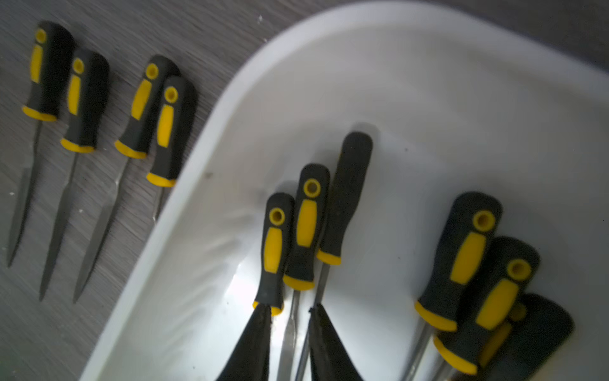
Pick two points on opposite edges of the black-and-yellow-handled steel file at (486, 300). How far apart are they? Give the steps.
True size: about 5.9 cm
Edges: (450, 364), (521, 241)
Apparent size = sqrt((521 - 450)^2 + (364 - 241)^2) = 142 px
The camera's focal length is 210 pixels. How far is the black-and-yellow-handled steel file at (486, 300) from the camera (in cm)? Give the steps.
Depth = focal length * true size / apparent size = 210 * 5.9 / 142 = 8.7 cm
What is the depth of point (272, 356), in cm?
12.2
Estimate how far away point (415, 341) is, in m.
0.11
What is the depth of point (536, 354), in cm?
8.6
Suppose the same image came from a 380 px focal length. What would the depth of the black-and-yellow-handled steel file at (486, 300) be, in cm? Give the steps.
Depth = focal length * true size / apparent size = 380 * 5.9 / 142 = 15.8 cm
